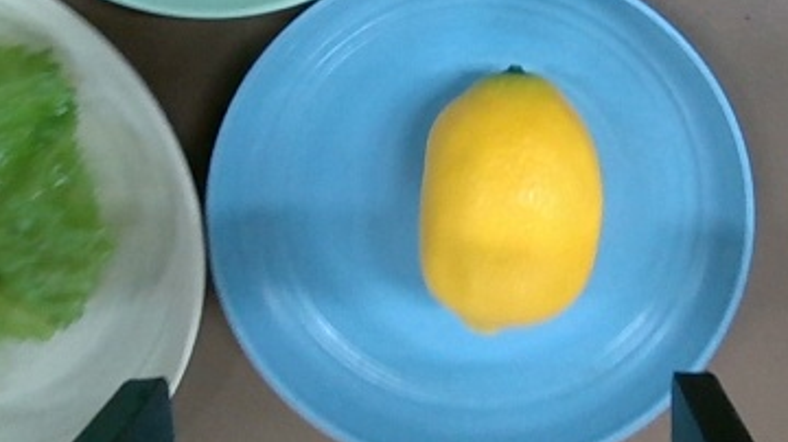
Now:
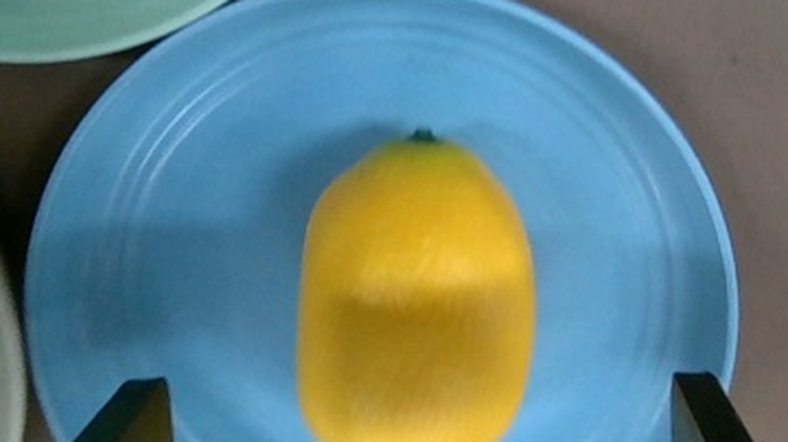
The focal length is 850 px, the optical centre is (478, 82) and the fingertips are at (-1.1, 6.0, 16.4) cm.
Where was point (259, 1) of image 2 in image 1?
out of view
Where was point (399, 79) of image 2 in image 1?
[491, 34]
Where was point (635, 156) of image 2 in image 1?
[672, 92]
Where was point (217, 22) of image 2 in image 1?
out of view
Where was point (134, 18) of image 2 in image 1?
out of view
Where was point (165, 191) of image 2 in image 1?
[310, 121]
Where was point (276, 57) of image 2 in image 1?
[399, 16]
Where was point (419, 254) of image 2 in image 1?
[520, 149]
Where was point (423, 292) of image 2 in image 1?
[522, 180]
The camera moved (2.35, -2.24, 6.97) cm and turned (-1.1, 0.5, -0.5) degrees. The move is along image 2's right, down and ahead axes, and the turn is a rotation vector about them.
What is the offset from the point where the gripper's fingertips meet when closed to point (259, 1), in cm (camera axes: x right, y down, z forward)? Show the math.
Match in image 1: out of view, so can't triangulate
Depth by eye ~ 21.2 cm
Right of the camera = (x - centre x) * depth / focal length = (259 - 478) * 21.2 / 850 = -5.5 cm
Down from the camera = (y - centre y) * depth / focal length = (1 - 82) * 21.2 / 850 = -2.0 cm
Offset = (right, down, depth) - fingertips = (-5.5, -2.0, 21.2) - (-1.1, 6.0, 16.4) = (-4.4, -8.0, 4.8) cm
Between the fingers? no
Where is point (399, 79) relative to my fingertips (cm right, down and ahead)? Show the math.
Match in image 1: (491, 34)
Lens distortion: small
Without the rotation = (491, 34) rotated by (1.1, -0.5, 0.5) degrees = (484, 18)
Shift in x = 484 - 399 = 85 px
Pixels from centre = 484 - 478 = 6 px
Depth = (focal length * move right - pixels from centre * move ahead) / shift = (850 * 2.35 - 6 * 6.97) / 85 = (1997.5 - 41.82) / 85 = 1955.68 / 85 = 23.0 cm
Right of the camera = (x - centre x) * depth / focal length = (399 - 478) * 23.0 / 850 = -2.1 cm
Down from the camera = (y - centre y) * depth / focal length = (79 - 82) * 23.0 / 850 = -0.1 cm
Offset = (right, down, depth) - fingertips = (-2.1, -0.1, 23.0) - (-1.1, 6.0, 16.4) = (-1.0, -6.1, 6.6) cm
Between the fingers? no
